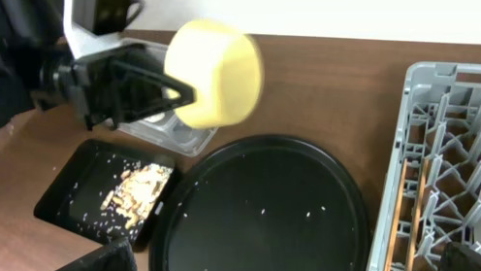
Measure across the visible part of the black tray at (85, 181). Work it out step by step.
Physical span: about 19.7 cm
Opposite edges: (88, 238), (126, 146)
Span in pixels = sqrt((126 - 88)^2 + (238 - 146)^2) = 100 px
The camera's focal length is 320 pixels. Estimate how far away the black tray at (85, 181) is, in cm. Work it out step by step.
Distance from the camera = focal length * physical span / span in pixels = 320 * 19.7 / 100 = 63.0 cm
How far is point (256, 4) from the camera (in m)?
0.734
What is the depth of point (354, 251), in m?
0.462
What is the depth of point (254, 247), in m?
0.504
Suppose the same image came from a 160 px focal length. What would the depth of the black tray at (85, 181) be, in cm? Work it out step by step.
Distance from the camera = focal length * physical span / span in pixels = 160 * 19.7 / 100 = 31.5 cm
